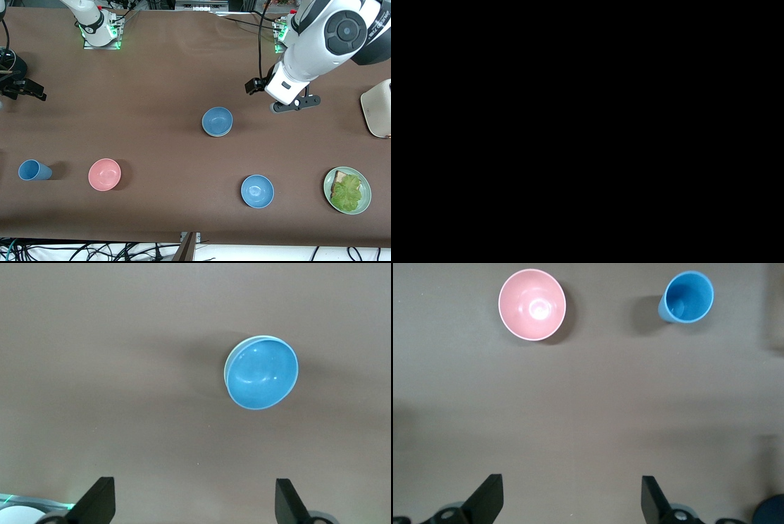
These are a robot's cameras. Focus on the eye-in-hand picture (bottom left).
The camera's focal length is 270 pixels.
* **gripper lateral delta to the blue bowl located at (262, 372):** right 105 mm
* **Image up/down needed from the tool axis for the blue bowl located at (262, 372):** up
* **the blue bowl located at (262, 372) along-axis offset from the fingertips:** 377 mm
